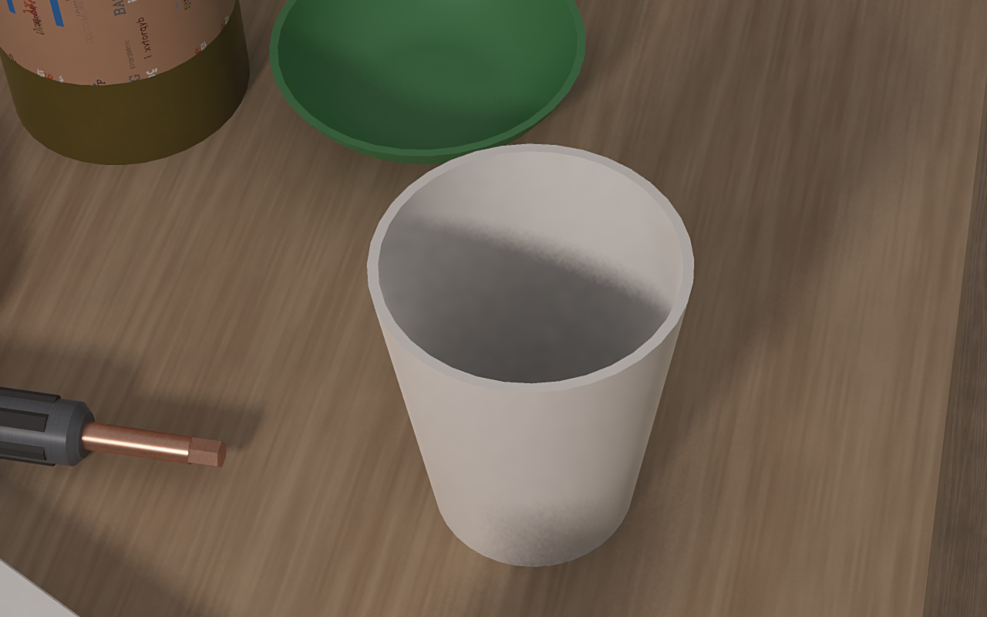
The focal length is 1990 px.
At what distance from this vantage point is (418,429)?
0.57 metres

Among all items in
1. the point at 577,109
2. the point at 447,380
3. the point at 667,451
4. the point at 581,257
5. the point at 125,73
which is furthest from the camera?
the point at 577,109

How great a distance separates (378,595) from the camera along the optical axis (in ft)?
1.97

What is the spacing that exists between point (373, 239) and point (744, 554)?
0.508ft

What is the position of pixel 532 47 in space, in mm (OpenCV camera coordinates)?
(14, -96, 735)

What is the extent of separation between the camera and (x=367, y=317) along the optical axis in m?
0.67

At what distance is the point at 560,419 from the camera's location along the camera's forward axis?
1.734ft

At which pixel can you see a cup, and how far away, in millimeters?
(531, 311), 613 millimeters

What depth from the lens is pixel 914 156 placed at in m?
0.71

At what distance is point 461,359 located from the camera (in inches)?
24.22

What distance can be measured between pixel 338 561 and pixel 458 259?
10.1cm

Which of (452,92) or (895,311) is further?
(452,92)

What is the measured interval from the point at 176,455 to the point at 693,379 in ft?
0.55

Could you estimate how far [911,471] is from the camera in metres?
0.62

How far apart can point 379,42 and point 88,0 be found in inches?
5.05

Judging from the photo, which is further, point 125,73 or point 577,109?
point 577,109

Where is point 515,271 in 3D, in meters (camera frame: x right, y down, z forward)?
(0.007, -0.011, 0.601)

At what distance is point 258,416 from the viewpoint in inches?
25.36
